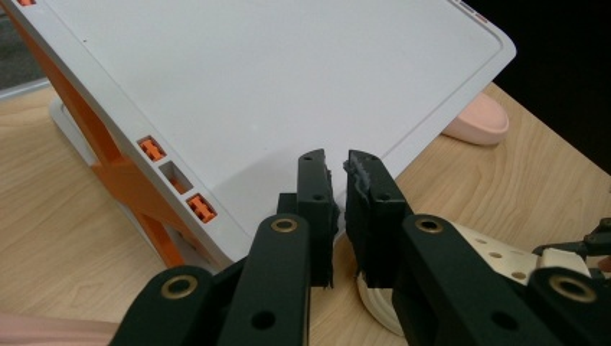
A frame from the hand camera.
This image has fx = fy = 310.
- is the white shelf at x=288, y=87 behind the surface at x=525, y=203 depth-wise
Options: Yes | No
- No
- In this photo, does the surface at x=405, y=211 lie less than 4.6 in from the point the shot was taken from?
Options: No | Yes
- Yes
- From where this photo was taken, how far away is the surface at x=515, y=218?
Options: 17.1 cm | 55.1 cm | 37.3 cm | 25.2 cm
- 37.3 cm
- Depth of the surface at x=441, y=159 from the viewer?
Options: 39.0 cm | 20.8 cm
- 39.0 cm
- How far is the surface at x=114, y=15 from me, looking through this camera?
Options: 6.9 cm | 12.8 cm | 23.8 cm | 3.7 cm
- 12.8 cm
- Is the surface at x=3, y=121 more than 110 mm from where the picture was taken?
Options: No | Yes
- Yes
